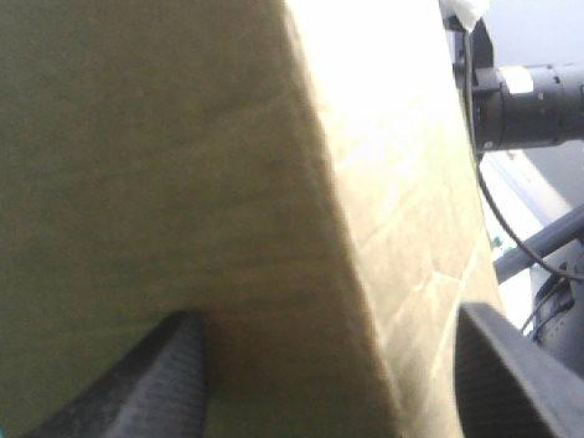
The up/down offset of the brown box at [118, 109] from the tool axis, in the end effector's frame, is 4.7 centimeters up.
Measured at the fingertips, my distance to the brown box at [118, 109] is 6.0 centimeters.
